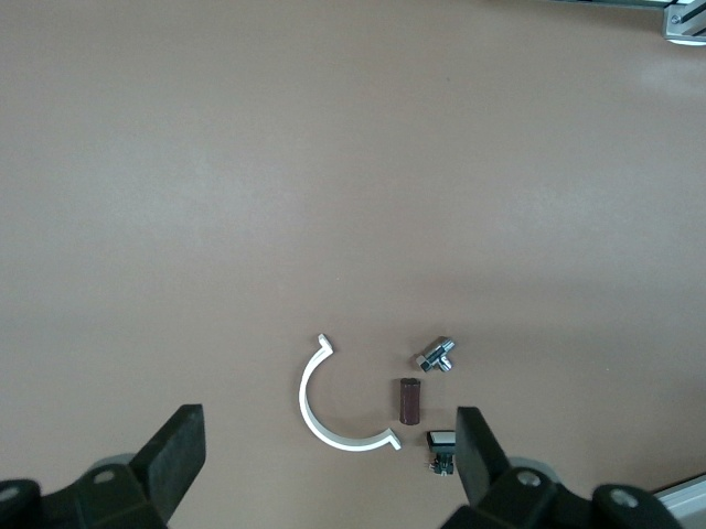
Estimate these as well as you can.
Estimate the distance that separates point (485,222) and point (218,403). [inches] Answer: 18.4 inches
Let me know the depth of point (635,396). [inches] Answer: 25.4 inches
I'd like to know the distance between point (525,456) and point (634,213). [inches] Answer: 15.7 inches
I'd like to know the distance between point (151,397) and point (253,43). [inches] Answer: 20.5 inches
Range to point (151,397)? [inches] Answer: 24.3 inches
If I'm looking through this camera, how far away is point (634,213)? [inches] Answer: 24.4 inches
